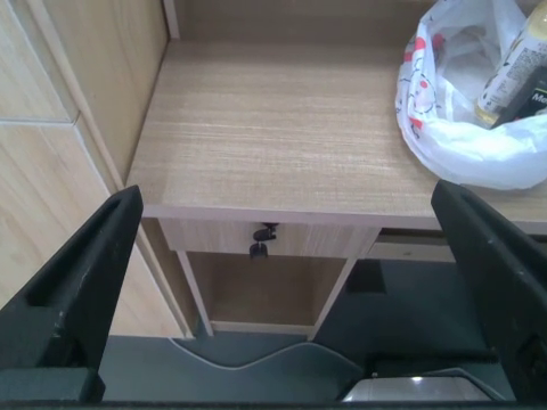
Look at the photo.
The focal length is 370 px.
| viewer distance to the counter near column 260, row 238 | 47.9 cm |
| the spot at pixel column 92, row 103 observed depth | 35.9 cm |
| the spot at pixel column 274, row 308/the spot at pixel column 541, row 150 closer to camera | The spot at pixel column 541, row 150 |
| camera distance the spot at pixel column 242, row 75 minus the bag near column 479, row 144 | 14.0 cm |
| Euclidean distance the bag near column 479, row 144 to the counter near column 260, row 238 | 27.1 cm |
